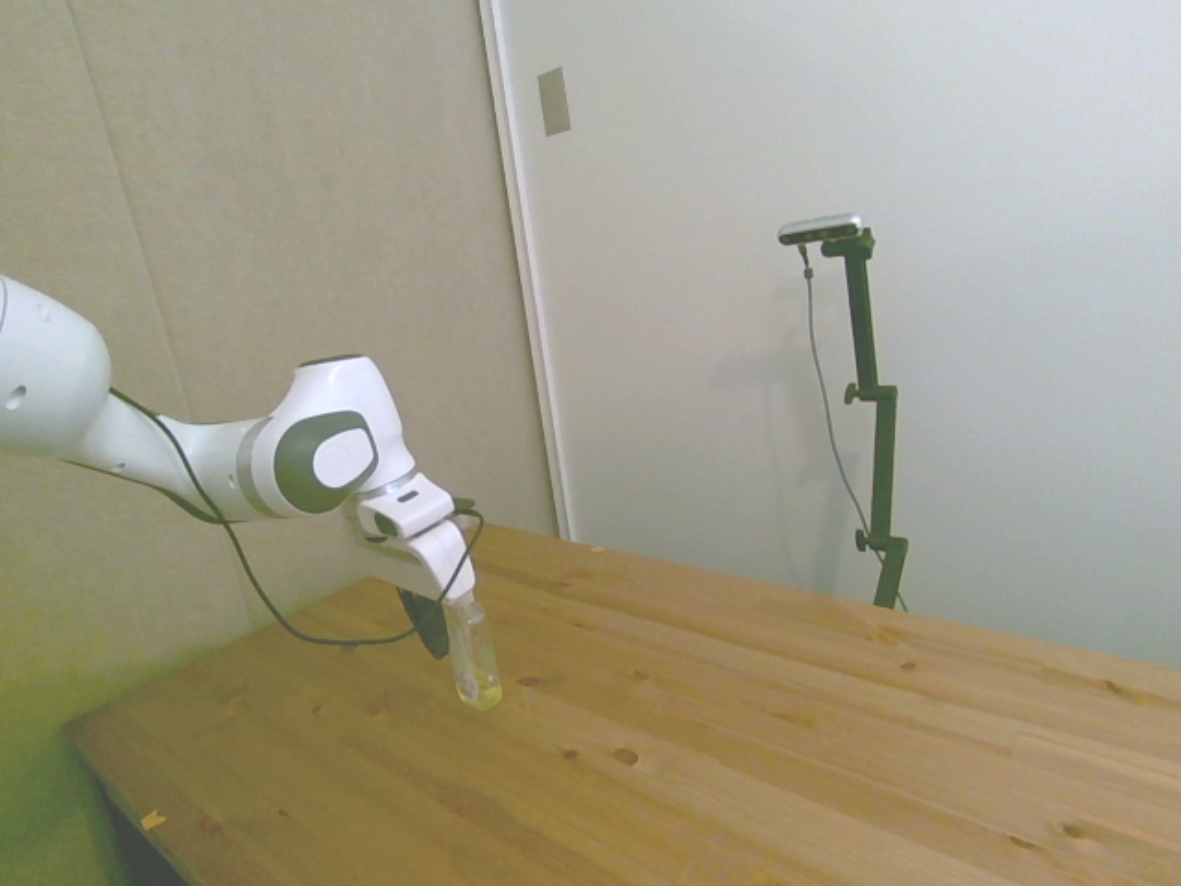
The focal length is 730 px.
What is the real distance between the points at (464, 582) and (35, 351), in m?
0.398
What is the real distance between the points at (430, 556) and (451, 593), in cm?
4.3
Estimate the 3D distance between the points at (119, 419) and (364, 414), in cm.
19.7
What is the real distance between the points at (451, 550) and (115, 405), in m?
0.308
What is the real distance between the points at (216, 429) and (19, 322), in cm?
24.8
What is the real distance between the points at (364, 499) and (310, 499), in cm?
9.1
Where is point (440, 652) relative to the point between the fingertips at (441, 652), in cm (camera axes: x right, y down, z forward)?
0.0, -0.4, -1.2
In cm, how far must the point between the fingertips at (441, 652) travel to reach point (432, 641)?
3.0
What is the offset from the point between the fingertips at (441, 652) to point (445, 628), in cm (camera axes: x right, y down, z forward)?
0.7, -3.1, -1.4
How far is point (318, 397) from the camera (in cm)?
66.2
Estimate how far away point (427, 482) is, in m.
0.745
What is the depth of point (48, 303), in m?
0.459
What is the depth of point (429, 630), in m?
0.792
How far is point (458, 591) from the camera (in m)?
0.713
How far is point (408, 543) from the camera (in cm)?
70.0
